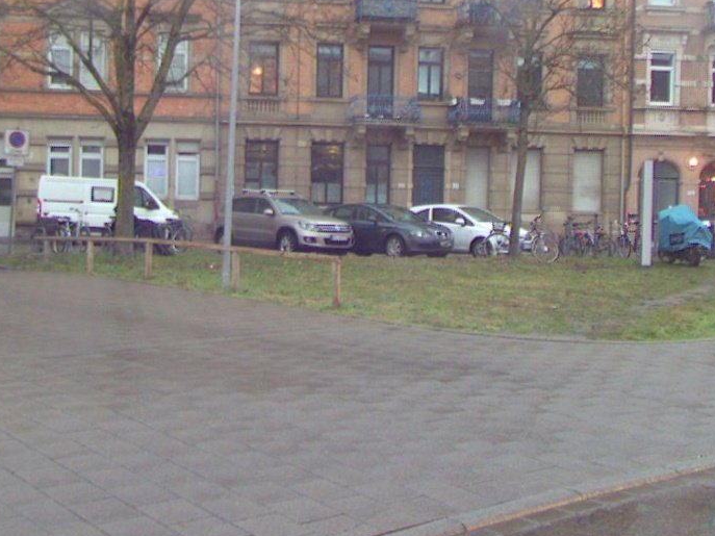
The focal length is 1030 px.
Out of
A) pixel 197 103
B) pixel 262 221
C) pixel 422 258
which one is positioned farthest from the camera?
pixel 197 103

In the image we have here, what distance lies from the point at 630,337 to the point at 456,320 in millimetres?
1959

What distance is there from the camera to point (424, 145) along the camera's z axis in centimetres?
3969

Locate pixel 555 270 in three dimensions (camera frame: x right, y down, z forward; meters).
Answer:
(4.09, 0.02, 22.50)

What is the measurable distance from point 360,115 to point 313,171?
18.1 ft

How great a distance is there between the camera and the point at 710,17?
4188cm

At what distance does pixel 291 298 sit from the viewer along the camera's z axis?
567 inches

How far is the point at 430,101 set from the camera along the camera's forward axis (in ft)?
129

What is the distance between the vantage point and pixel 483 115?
131 ft

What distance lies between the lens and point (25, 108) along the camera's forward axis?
117ft

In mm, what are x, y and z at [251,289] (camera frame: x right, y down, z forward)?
(-1605, 314, 15440)

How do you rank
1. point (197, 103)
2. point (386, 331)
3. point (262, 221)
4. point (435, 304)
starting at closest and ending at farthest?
point (386, 331) < point (435, 304) < point (262, 221) < point (197, 103)

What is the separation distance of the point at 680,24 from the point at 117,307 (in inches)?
1325

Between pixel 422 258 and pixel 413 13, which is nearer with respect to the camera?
pixel 422 258

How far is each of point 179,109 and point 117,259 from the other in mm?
16157

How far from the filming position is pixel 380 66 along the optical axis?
39000 mm

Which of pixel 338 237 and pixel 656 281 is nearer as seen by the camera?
pixel 656 281

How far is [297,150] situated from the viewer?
3827 centimetres

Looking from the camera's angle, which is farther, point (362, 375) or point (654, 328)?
point (654, 328)

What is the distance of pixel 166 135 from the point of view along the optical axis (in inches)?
1460

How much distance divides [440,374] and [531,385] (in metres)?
0.75

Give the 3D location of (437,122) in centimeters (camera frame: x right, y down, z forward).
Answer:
(293, -530, 3934)

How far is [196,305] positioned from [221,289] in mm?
1940
